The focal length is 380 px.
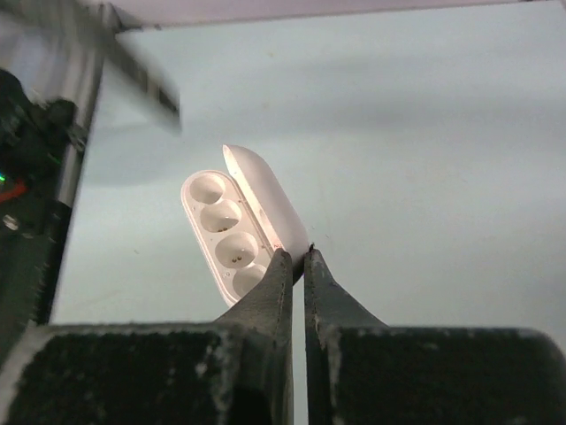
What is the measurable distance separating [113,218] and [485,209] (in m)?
0.442

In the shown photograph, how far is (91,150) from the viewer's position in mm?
513

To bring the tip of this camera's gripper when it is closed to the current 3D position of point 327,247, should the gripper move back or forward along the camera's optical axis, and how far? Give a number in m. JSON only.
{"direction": "forward", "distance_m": 0.280}

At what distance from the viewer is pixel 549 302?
38.2 cm

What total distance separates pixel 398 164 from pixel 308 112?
140 millimetres

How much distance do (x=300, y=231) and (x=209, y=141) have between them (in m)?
0.393

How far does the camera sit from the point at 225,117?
0.520 m

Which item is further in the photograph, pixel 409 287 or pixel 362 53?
pixel 362 53

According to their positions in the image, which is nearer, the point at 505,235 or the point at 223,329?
the point at 223,329

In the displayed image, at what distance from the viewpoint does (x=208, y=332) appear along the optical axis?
0.035 metres

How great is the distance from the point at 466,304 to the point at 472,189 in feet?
0.457

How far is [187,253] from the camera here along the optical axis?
0.441 metres

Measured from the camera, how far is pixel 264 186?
0.146m

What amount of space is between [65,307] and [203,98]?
0.313 metres

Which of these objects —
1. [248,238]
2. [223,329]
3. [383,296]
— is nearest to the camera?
[223,329]

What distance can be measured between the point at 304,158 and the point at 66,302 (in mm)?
319

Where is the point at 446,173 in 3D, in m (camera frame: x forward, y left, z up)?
(0.457, -0.200, 0.048)

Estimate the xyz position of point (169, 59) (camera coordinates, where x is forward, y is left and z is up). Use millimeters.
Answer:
(574, 169, 228)

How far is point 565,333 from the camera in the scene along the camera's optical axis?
368mm

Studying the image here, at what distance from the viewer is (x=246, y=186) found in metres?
0.149

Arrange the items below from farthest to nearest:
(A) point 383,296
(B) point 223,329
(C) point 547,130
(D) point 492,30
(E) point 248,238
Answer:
(D) point 492,30 → (C) point 547,130 → (A) point 383,296 → (E) point 248,238 → (B) point 223,329

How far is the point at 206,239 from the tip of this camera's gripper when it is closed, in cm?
3.7

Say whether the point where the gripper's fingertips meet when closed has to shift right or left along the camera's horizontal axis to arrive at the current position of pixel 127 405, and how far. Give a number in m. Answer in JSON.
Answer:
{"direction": "left", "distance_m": 0.019}

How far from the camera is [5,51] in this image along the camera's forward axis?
0.608 m

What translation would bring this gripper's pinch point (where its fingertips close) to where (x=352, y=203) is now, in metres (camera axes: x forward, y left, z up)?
(0.301, -0.076, 0.029)

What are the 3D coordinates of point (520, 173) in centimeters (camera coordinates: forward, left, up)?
(44.8, -29.0, 4.7)

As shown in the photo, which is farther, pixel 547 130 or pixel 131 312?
pixel 547 130
